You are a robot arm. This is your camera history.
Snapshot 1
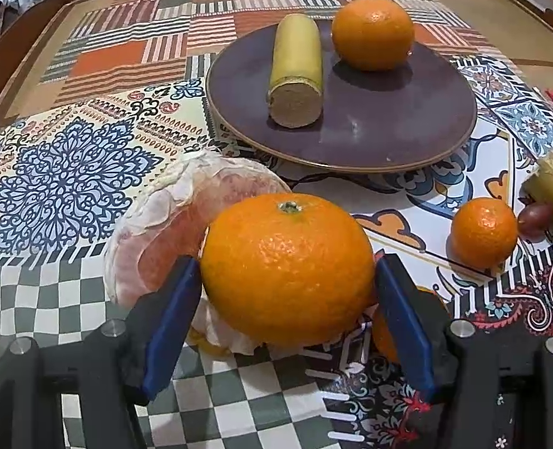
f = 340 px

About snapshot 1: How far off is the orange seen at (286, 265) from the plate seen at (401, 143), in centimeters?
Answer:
13.7 cm
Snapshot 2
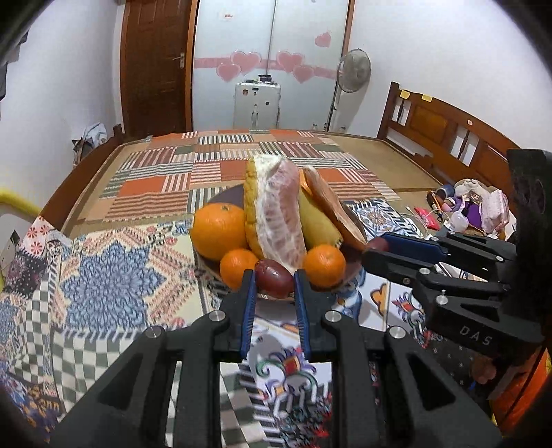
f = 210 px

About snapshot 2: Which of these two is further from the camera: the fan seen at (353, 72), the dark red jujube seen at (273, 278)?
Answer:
The fan
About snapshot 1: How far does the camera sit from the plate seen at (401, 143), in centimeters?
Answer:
19.9 cm
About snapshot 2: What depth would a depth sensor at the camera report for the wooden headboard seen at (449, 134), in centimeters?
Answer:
91.9 cm
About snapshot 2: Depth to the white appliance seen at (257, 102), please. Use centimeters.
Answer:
149.5 cm
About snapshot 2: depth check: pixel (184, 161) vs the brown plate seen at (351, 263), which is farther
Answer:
Pixel (184, 161)
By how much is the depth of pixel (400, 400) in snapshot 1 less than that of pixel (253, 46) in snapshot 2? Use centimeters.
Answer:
131.0 cm
